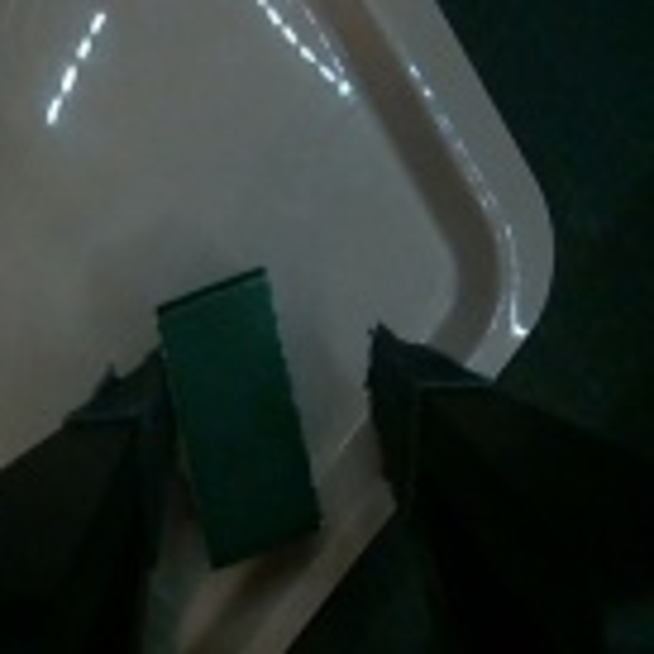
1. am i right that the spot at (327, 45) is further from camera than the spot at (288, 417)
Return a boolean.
True
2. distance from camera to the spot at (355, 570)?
0.188 m.
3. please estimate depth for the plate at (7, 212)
0.184 m.
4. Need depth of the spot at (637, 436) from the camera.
0.194 m.
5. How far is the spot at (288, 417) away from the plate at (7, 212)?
0.091 m.
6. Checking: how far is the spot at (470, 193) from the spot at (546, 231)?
0.020 m.
